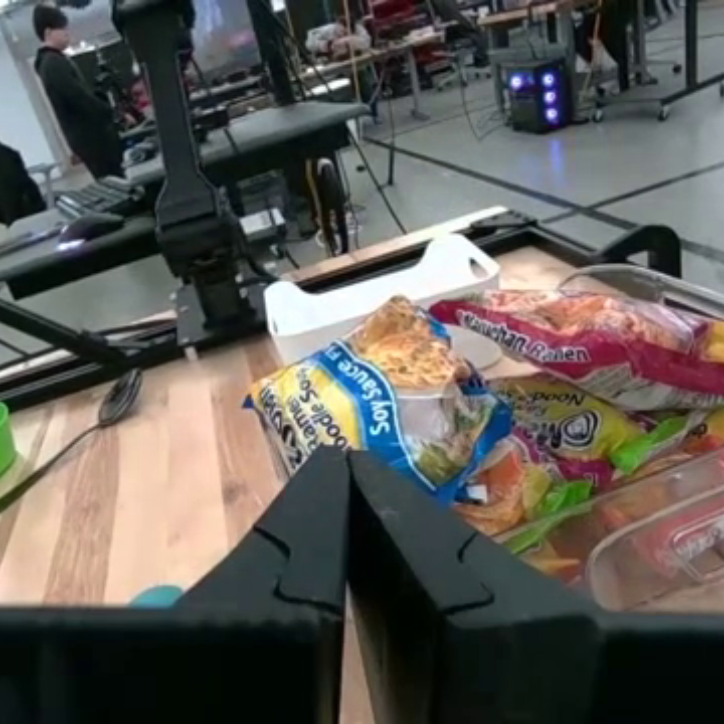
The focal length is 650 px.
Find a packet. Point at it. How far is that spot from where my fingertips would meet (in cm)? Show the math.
Where the fingertips would meet: at (349, 478), depth ≈ 10.9 cm
Packet: at (654, 358), depth ≈ 28.0 cm
Forward = object depth - fingertip depth = 28.0 - 10.9 = 17.1 cm
Right of the fingertips ≈ 14.8 cm
Down from the fingertips ≈ -2.2 cm
Distance = √(forward² + right² + down²) = √(17.1² + 14.8² + (-2.2)²) = 22.7 cm
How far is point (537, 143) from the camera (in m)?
4.568
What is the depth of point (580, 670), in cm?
3.7
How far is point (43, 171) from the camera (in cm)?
483.4
